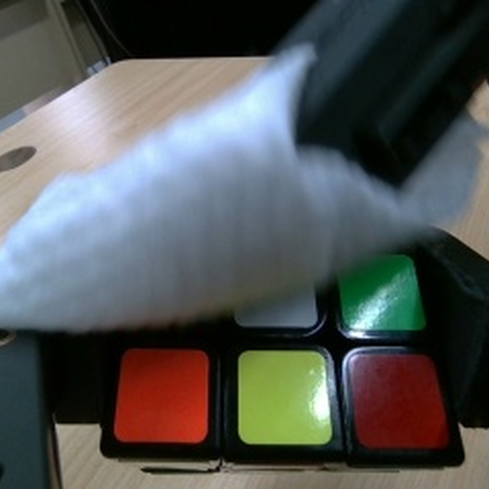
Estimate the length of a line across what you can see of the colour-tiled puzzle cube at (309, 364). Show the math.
Real span: about 5.9 cm
Endpoints: (109, 374), (441, 358)
Span in the image = sqrt((441 - 109)^2 + (374 - 358)^2) = 332 px
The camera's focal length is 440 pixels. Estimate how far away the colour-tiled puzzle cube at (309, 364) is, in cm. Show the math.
Distance from the camera = focal length * real span / span in the image = 440 * 5.9 / 332 = 7.8 cm
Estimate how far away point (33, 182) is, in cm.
39.4
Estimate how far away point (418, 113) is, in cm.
6.0
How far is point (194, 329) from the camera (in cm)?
8.1
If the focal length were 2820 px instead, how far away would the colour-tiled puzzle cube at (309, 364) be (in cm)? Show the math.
Distance from the camera = focal length * real span / span in the image = 2820 * 5.9 / 332 = 50.1 cm
